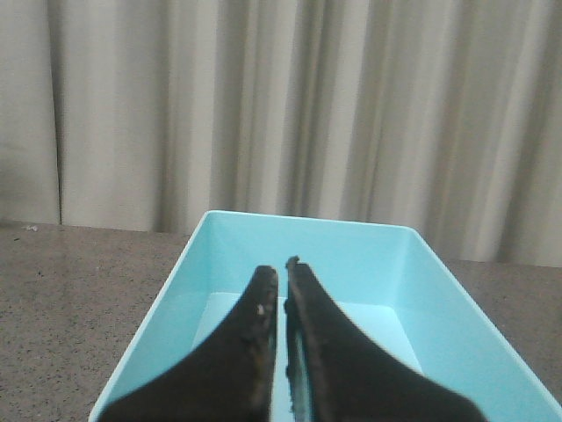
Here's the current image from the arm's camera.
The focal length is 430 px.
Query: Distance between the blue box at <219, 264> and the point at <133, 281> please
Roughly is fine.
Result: 121mm.
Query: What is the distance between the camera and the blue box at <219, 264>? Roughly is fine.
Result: 502mm.
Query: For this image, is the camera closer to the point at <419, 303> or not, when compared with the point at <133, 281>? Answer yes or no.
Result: Yes.
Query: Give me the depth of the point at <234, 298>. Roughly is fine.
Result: 503mm.
